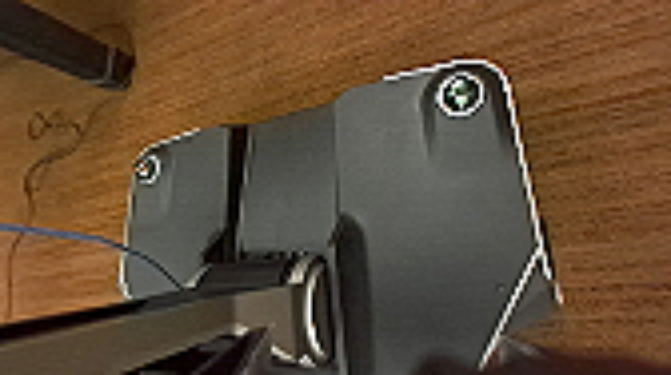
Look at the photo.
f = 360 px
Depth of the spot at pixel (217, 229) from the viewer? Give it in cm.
55.8
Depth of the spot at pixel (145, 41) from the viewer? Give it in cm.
93.1
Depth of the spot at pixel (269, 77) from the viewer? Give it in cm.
69.7
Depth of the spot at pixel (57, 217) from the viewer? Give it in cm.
95.1
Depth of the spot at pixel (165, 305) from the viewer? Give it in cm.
28.7
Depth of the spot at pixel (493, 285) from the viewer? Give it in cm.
39.2
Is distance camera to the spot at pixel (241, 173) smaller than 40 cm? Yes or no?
No.
